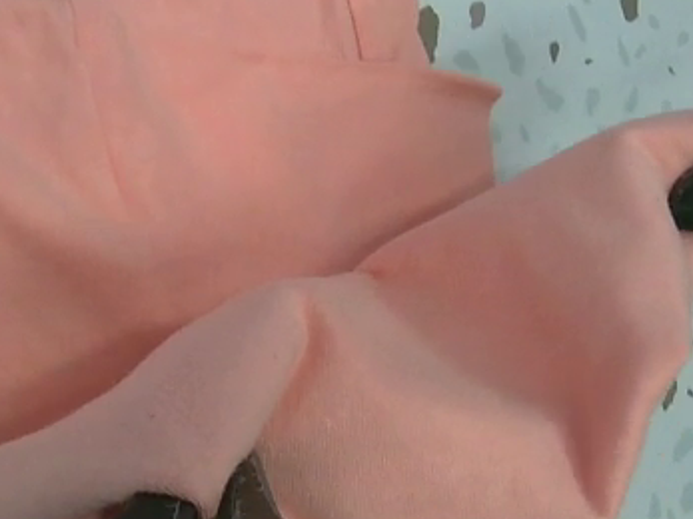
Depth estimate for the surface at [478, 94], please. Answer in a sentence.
The z-distance from the camera to the surface at [478, 94] is 325 mm.
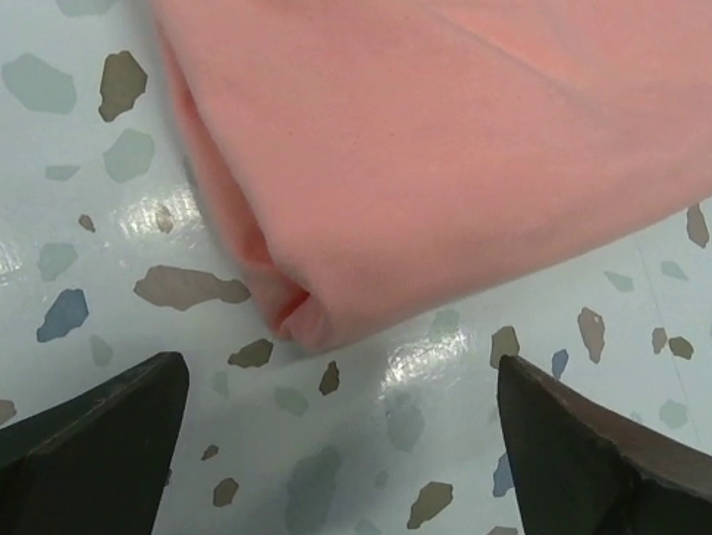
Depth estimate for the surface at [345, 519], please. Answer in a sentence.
The z-distance from the camera to the surface at [345, 519] is 174 mm.
